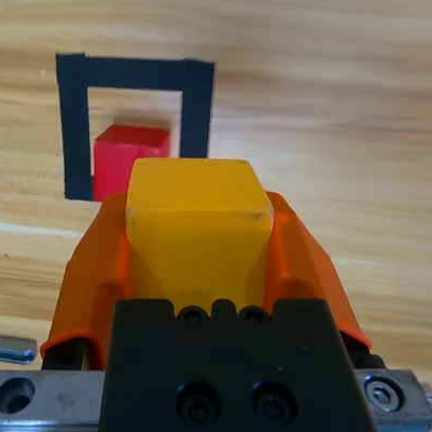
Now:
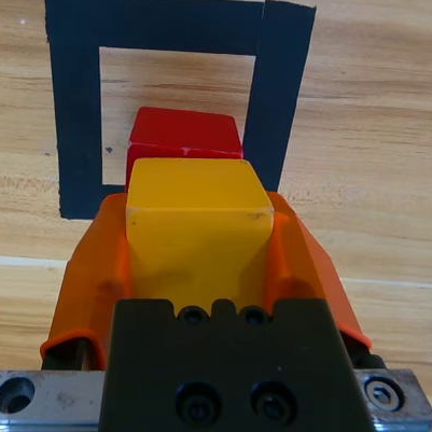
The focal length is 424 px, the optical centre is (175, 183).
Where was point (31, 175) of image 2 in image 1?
[47, 168]
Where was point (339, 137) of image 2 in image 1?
[242, 144]
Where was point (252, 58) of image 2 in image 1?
[181, 93]
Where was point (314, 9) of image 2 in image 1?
[213, 63]
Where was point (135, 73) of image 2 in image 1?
[108, 103]
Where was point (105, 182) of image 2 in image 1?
[92, 173]
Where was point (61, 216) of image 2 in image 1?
[66, 197]
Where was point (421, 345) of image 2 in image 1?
hidden
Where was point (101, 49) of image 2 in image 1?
[89, 88]
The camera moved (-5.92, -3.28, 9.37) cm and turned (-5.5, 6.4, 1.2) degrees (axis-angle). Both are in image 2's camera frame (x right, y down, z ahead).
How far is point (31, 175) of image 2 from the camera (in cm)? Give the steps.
Match in image 1: (47, 168)
Lens distortion: small
Without the rotation = (47, 168) rotated by (5.5, -6.4, -1.2) degrees = (-9, 129)
Disparity in y = 129 - 175 = -46 px
Pixels from centre = 129 - 183 = -54 px
Depth = (focal length × move down - pixels from centre × move ahead) / disparity = (424 × (-3.28) - (-54) × 9.37) / (-46) = (-1390.72 - (-505.98)) / (-46) = -884.74 / (-46) = 19.2 cm
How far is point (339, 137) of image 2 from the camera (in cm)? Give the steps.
Match in image 1: (242, 144)
Lens distortion: small
Without the rotation = (242, 144) rotated by (5.5, -6.4, -1.2) degrees = (193, 102)
Disparity in x = 193 - 339 = -146 px
Pixels from centre = 193 - 175 = 18 px
Depth = (focal length × move right - pixels from centre × move ahead) / disparity = (424 × (-5.92) - 18 × 9.37) / (-146) = (-2510.08 - 168.66) / (-146) = -2678.74 / (-146) = 18.3 cm
